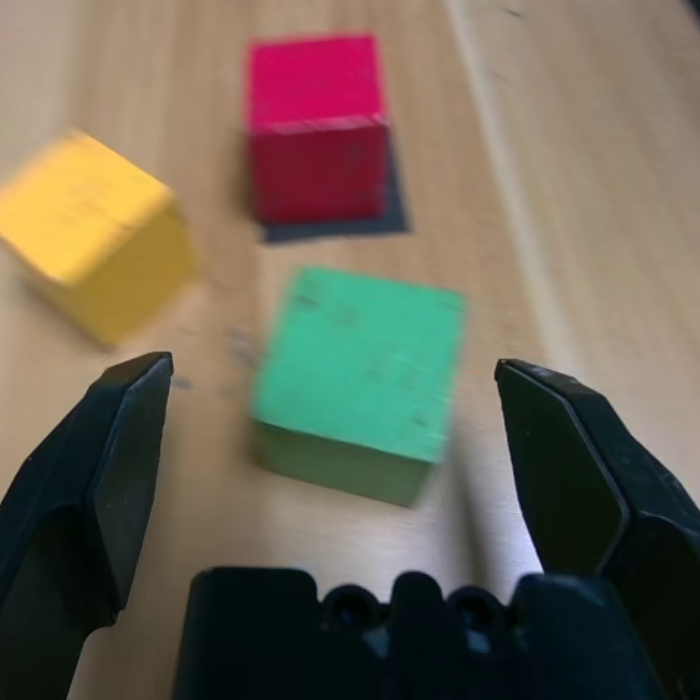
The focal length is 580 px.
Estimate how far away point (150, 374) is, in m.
0.108
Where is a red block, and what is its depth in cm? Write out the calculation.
Location: (319, 162)
Endpoints: (312, 40), (323, 219)
Apparent size = √((323 - 312)² + (219 - 40)²) = 179 px
Actual size ≈ 5.4 cm
Distance from the camera = focal length · actual size / apparent size = 580 · 5.4 / 179 = 17.5 cm
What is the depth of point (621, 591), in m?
0.081
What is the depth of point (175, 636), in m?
0.135
